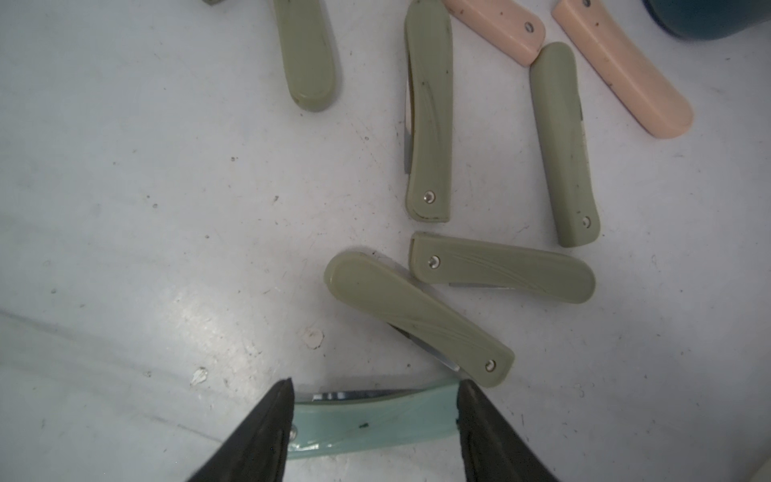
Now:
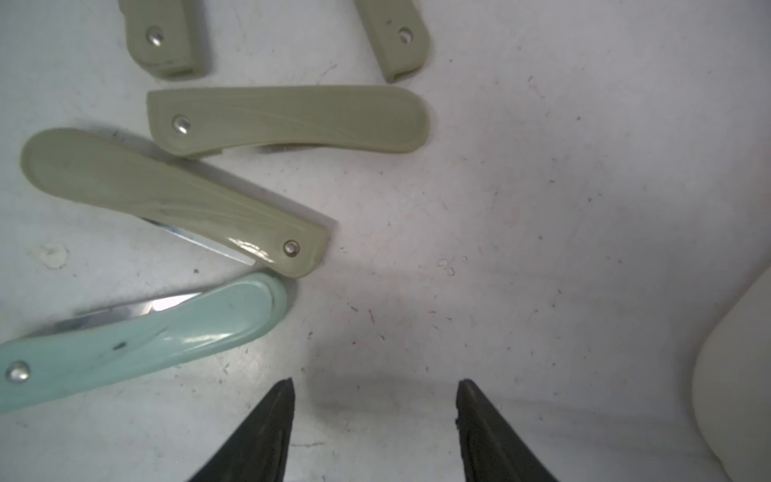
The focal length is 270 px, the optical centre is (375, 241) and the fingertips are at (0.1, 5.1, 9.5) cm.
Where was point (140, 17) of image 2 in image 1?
[422, 183]
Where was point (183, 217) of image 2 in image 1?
[425, 331]
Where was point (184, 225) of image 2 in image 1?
[424, 337]
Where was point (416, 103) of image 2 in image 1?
[587, 271]
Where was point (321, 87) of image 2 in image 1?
[530, 251]
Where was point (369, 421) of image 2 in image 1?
out of view
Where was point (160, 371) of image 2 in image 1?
[386, 448]
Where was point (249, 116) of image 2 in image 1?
[476, 262]
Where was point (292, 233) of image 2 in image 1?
[494, 354]
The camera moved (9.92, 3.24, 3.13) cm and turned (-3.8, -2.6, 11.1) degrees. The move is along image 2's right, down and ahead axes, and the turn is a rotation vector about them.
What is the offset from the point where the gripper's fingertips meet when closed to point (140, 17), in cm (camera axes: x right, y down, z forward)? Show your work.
Match in image 1: (422, 183)
Lens distortion: small
Corrected for the turn = (422, 183) rotated by (3.8, 2.6, -11.1) degrees = (421, 154)
Parallax in x = 421 − 140 = 281 px
Pixels from centre = 421 − 375 = 46 px
Depth = (focal length × move right − pixels from centre × move ahead) / parallax = (270 × 9.92 − 46 × 3.13) / 281 = (2678.4 − 143.98) / 281 = 2534.42 / 281 = 9.0 cm
Right of the camera ≈ -7.9 cm
Down from the camera ≈ -7.0 cm
From the fingertips = (right, down, depth) − fingertips = (-7.9, -7.0, 9.0) − (0.1, 5.1, 9.5) = (-8.0, -12.1, -0.5) cm
Between the fingers? no
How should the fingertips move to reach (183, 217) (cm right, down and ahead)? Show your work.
Match in image 1: (425, 331)
Lens distortion: small
Corrected for the turn = (425, 331) rotated by (3.8, 2.6, -11.1) degrees = (451, 300)
Parallax in x = 451 − 183 = 268 px
Pixels from centre = 451 − 375 = 76 px
Depth = (focal length × move right − pixels from centre × move ahead) / parallax = (270 × 9.92 − 76 × 3.13) / 268 = (2678.4 − 237.88) / 268 = 2440.52 / 268 = 9.1 cm
Right of the camera = (x − centre x) × depth / focal length = (183 − 375) × 9.1 / 270 = -6.5 cm
Down from the camera = (y − centre y) × depth / focal length = (217 − 241) × 9.1 / 270 = -0.8 cm
From the fingertips = (right, down, depth) − fingertips = (-6.5, -0.8, 9.1) − (0.1, 5.1, 9.5) = (-6.6, -5.9, -0.4) cm
Between the fingers? no
